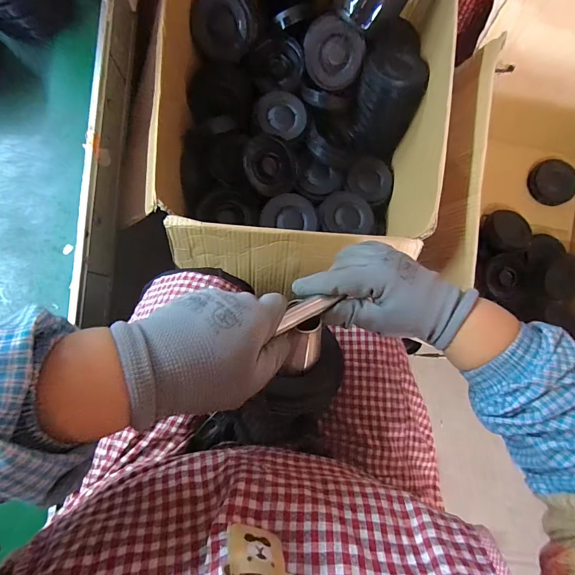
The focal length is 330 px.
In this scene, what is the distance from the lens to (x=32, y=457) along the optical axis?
0.14 m

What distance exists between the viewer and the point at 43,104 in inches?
19.39

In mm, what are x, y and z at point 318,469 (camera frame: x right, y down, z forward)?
(26, 149, 269)

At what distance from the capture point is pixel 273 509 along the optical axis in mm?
223

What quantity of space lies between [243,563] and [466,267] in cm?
55.4

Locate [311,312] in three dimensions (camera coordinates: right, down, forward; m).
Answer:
(0.022, 0.023, 0.297)

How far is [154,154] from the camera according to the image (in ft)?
1.74

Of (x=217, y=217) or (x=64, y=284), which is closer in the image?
(x=64, y=284)

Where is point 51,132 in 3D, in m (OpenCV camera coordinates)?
(-0.344, -0.226, 0.485)

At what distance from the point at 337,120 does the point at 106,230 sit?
51.6cm

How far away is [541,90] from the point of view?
846mm

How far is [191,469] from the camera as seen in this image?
0.26m

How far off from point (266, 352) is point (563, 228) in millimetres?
1010

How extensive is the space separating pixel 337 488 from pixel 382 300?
15.4 cm

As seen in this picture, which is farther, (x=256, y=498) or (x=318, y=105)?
(x=318, y=105)

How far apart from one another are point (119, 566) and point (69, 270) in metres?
0.39

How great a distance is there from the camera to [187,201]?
70.9 cm

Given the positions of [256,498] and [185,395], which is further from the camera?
[256,498]

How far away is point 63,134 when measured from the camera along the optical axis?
19.09 inches

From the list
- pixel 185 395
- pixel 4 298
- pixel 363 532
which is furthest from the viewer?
pixel 4 298

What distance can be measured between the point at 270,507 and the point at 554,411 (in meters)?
0.21

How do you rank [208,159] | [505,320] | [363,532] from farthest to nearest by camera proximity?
[208,159]
[505,320]
[363,532]

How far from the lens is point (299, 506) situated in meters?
0.23
